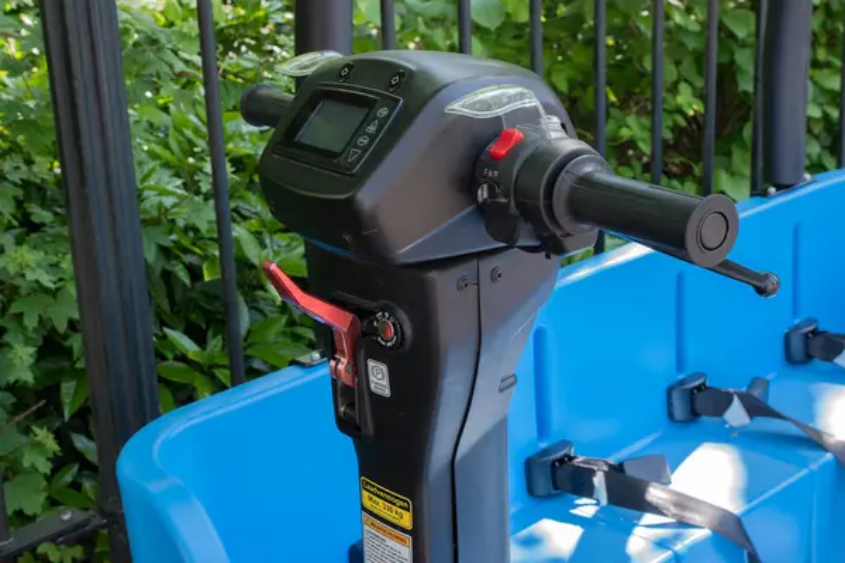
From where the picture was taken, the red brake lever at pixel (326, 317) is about 1.30 m away.
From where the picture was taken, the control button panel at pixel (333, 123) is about 1.27 m away.
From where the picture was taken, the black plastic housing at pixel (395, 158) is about 1.20 m away.
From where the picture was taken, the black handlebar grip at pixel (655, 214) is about 1.12 m away.
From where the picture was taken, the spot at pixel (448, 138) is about 1.22 m away.
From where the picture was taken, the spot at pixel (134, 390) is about 1.68 m away.
